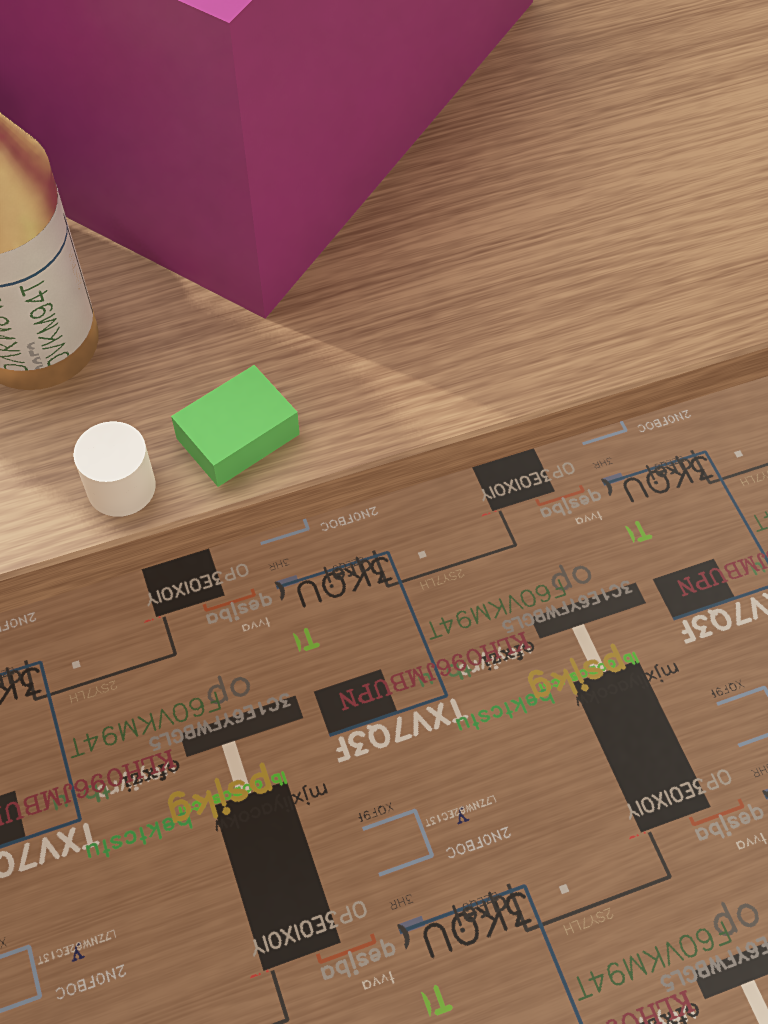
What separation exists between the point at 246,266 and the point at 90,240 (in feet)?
0.32

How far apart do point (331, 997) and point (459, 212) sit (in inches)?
32.26

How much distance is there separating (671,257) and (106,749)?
2.908 ft

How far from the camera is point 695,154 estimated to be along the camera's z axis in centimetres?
68.2

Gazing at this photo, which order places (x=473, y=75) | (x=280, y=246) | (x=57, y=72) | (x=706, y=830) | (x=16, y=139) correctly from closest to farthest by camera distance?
(x=16, y=139) < (x=57, y=72) < (x=280, y=246) < (x=473, y=75) < (x=706, y=830)

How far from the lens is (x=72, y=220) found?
65.9cm

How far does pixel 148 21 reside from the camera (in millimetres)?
507

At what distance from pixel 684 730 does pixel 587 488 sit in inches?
11.62

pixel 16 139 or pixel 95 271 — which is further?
pixel 95 271

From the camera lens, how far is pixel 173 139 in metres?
0.56

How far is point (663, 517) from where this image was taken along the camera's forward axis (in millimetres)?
1476

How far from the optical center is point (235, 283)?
0.62 metres

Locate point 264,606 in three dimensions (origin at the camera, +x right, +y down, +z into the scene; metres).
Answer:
(-0.127, 0.100, 1.421)

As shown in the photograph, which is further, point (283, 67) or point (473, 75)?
point (473, 75)

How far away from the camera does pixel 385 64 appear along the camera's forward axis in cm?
61.2

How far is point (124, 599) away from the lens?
142.5cm

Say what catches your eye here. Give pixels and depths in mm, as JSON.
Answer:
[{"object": "cap", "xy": [115, 468], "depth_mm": 553}]

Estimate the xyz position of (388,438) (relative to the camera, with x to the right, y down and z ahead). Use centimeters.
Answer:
(0.2, -3.3, 59.5)
